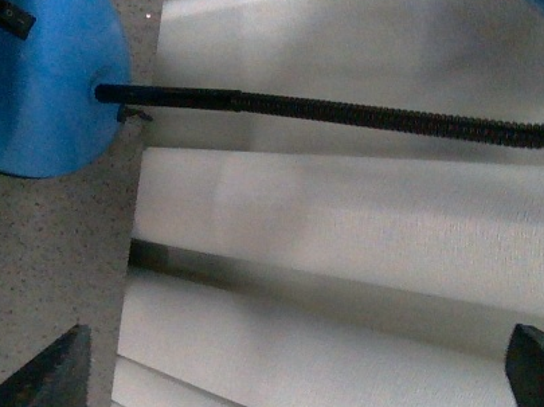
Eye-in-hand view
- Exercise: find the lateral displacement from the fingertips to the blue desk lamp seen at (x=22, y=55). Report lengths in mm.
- 136 millimeters left
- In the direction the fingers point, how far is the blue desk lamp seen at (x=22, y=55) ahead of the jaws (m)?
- 0.228 meters
